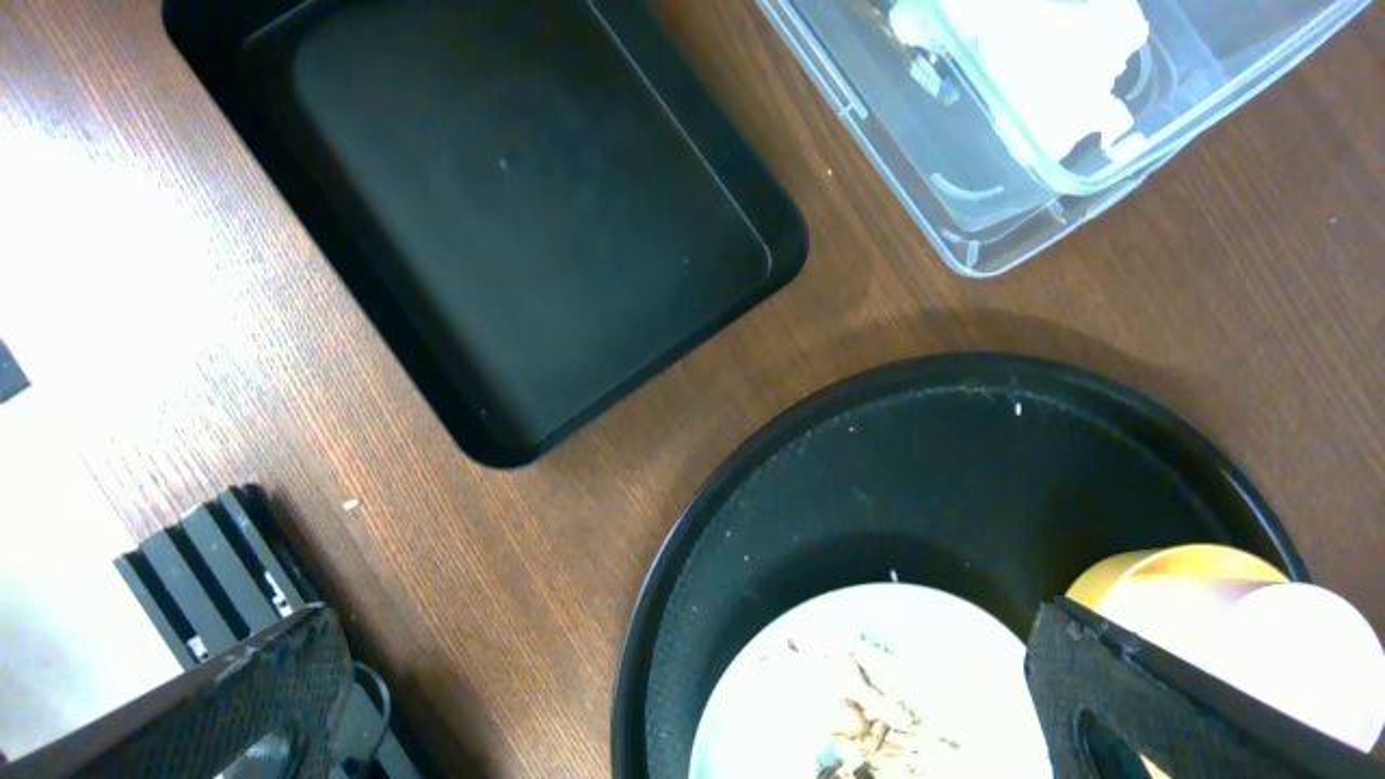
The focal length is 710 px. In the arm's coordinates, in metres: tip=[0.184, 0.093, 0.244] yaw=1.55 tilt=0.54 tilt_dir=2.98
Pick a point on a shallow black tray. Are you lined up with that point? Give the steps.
Shallow black tray: at (520, 206)
Going straight down, the gripper lands at: (648, 499)
Offset right in the picture ≈ -0.068 m
Offset up in the picture ≈ 0.148 m
Picture right, in the arm's axes = (cos(yaw), sin(yaw)) = (cos(1.55), sin(1.55)) = (0.021, 1.000)
Picture up, in the arm's axes = (-sin(yaw), cos(yaw)) = (-1.000, 0.021)
Move = offset right · picture right + offset up · picture up = -0.068 · (0.021, 1.000) + 0.148 · (-1.000, 0.021) = (-0.149, -0.065) m
New position = tip + move = (0.184, 0.093) + (-0.149, -0.065) = (0.035, 0.028) m
Distance to move = √((-0.149)² + (-0.065)²) = 0.163 m
Lined up (within 0.02 m)? 0.163 ≥ 0.02, so no
